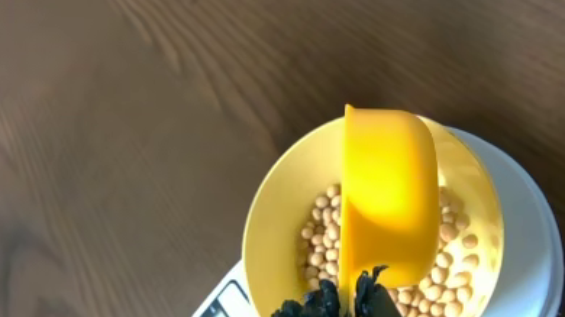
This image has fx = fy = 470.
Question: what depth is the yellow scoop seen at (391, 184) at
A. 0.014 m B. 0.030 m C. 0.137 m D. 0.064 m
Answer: C

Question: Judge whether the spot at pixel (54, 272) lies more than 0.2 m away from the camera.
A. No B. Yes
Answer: B

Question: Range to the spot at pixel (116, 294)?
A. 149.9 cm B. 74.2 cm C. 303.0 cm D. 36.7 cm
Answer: D

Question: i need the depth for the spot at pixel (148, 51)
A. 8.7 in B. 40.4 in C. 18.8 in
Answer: C

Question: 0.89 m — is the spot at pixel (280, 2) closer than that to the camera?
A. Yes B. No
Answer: A

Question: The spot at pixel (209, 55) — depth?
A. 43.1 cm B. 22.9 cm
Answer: A

